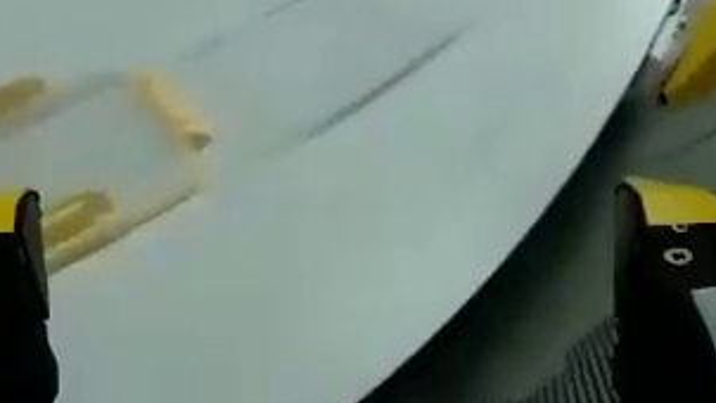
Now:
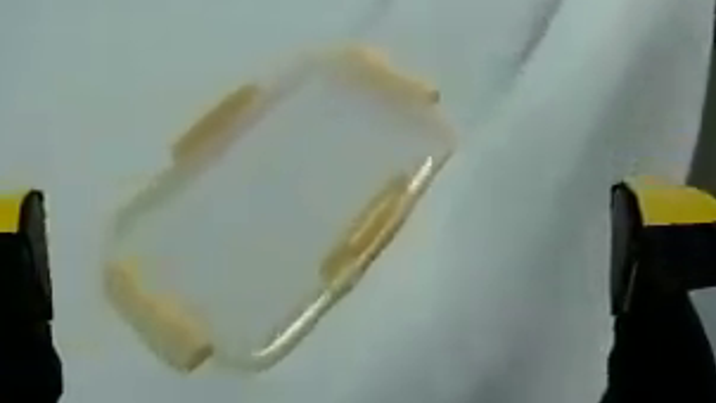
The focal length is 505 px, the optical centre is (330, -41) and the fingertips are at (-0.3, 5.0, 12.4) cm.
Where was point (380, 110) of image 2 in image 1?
[150, 136]
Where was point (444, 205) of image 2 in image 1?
[160, 239]
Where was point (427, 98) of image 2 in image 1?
[188, 138]
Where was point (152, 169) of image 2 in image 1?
out of view
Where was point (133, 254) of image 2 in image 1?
out of view
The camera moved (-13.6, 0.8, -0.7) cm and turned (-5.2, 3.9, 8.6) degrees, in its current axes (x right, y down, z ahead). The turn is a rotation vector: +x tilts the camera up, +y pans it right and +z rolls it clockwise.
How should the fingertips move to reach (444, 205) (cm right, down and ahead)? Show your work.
In image 1: (160, 239)
Lens distortion: too large to triangulate
Estimated depth ≈ 23.0 cm
Right of the camera ≈ 5.8 cm
Down from the camera ≈ 12.5 cm
From the fingertips = (right, down, depth) - fingertips = (5.8, 12.5, 23.0) - (-0.3, 5.0, 12.4) = (6.1, 7.5, 10.6) cm
Between the fingers? no
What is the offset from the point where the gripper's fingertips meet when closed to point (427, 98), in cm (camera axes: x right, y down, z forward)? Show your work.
In image 1: (188, 138)
Lens distortion: large, but it mostly cancels out here
Without the rotation = (188, 138) rotated by (5.2, -3.9, -8.6) degrees = (180, 112)
Disparity in x = 180 - 427 = -247 px
Pixels from centre = 180 - 330 = -150 px
Depth = (focal length · move right - pixels from centre · move ahead) / disparity = (505 · (-13.6) - (-150) · (-0.7)) / (-247) = (-6868 - 105) / (-247) = -6973 / (-247) = 28.2 cm
Right of the camera ≈ 5.7 cm
Down from the camera ≈ 8.1 cm
From the fingertips = (right, down, depth) - fingertips = (5.7, 8.1, 28.2) - (-0.3, 5.0, 12.4) = (6.0, 3.1, 15.8) cm
Between the fingers? no
